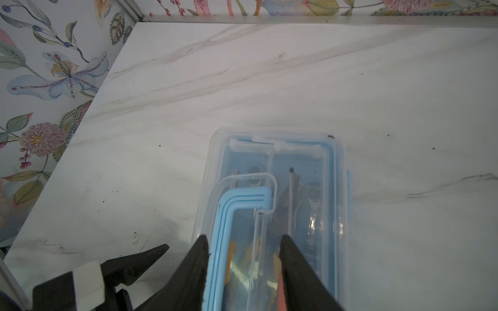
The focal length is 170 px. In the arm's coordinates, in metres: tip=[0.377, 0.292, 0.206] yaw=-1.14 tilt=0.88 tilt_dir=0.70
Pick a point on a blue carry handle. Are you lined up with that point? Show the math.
Blue carry handle: at (253, 198)
Spot straight below the gripper: (279, 228)
Error right in the image ~ -0.009 m
Error up in the image ~ 0.031 m
Image right, in the arm's axes = (cos(yaw), sin(yaw)) = (cos(-1.14), sin(-1.14)) = (0.418, -0.909)
Image up, in the arm's axes = (-sin(yaw), cos(yaw)) = (0.909, 0.418)
Move = error right * image right + error up * image up = -0.009 * (0.418, -0.909) + 0.031 * (0.909, 0.418) = (0.024, 0.021) m
Target = tip + move = (0.377, 0.292) + (0.024, 0.021) = (0.401, 0.313) m
Distance to move = sqrt(0.024**2 + 0.021**2) = 0.032 m
Lined up (within 0.02 m)? 0.032 >= 0.02, so no
